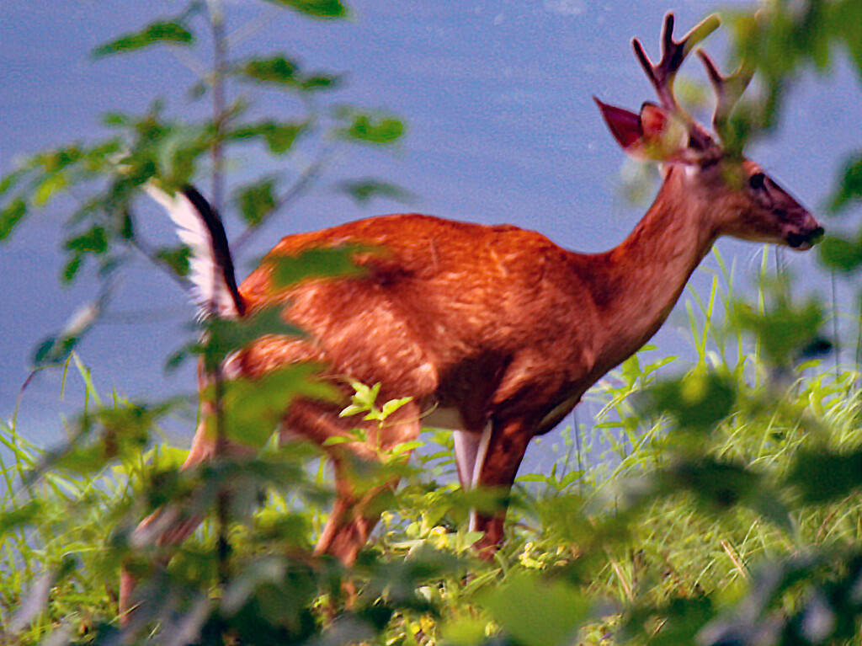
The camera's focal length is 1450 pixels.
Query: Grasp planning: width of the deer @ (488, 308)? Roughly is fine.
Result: Maybe 40 centimeters.
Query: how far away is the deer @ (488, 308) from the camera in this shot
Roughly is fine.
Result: Looks like 244 centimeters.
